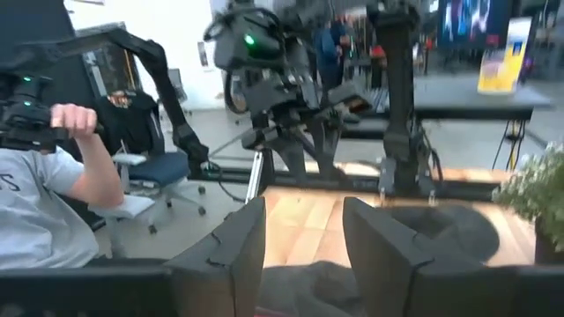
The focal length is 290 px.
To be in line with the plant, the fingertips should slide 13.0 inches to the right.
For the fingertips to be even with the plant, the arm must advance 9.8 inches.
